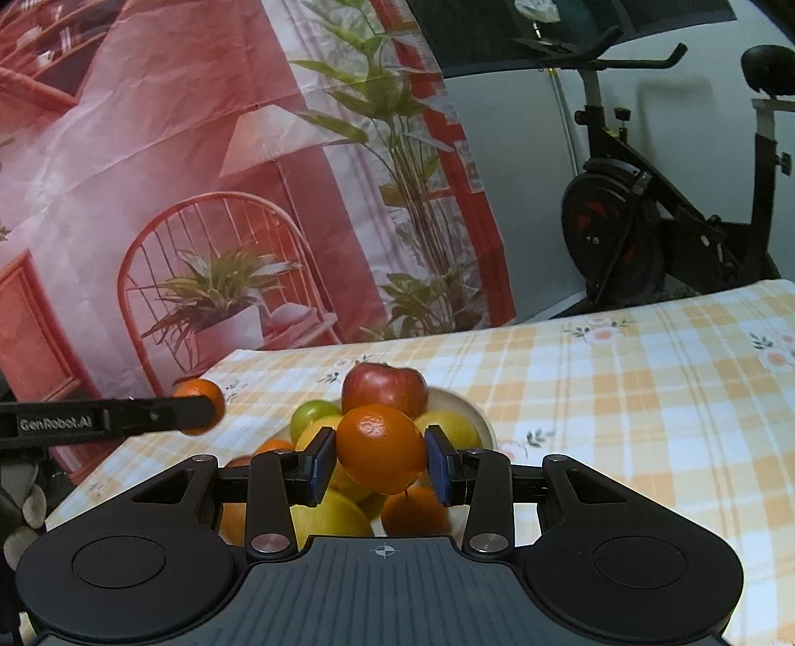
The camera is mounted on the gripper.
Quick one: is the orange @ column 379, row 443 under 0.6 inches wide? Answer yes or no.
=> no
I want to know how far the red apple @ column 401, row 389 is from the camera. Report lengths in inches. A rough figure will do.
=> 10
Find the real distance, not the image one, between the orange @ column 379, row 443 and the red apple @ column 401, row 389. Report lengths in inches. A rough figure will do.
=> 5
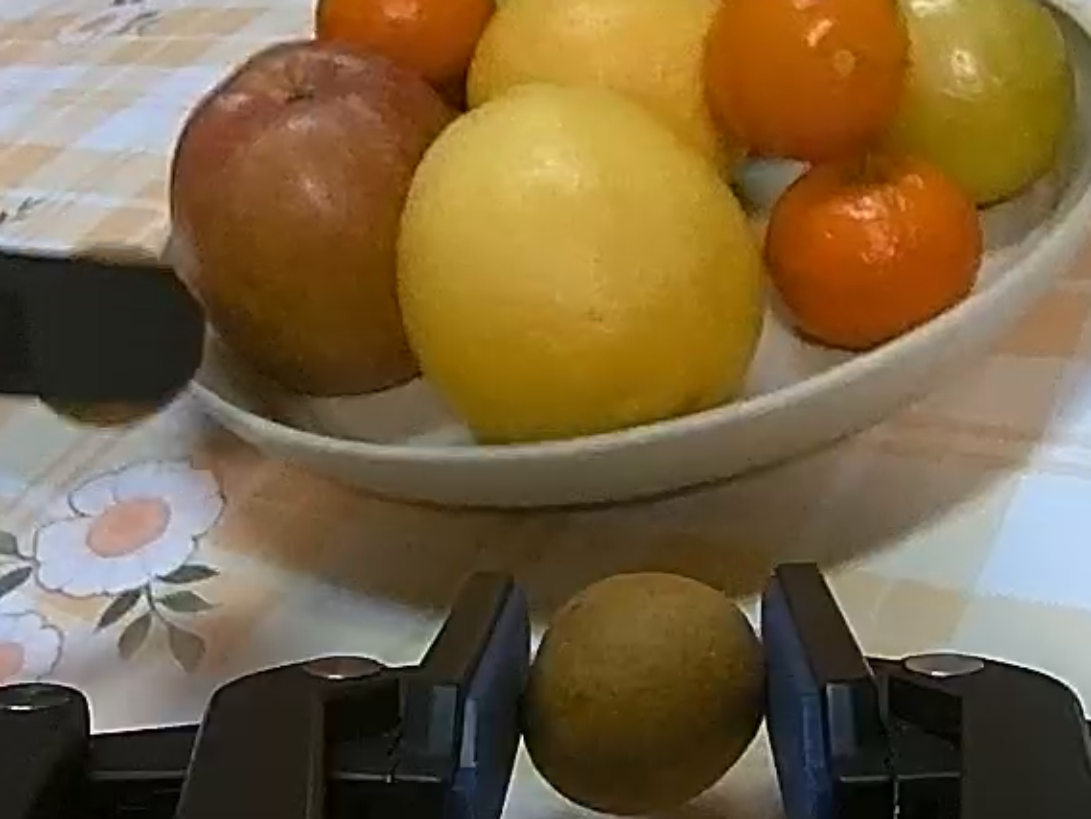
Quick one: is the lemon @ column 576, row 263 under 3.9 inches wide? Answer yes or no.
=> yes
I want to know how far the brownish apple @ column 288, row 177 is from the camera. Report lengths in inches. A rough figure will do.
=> 10
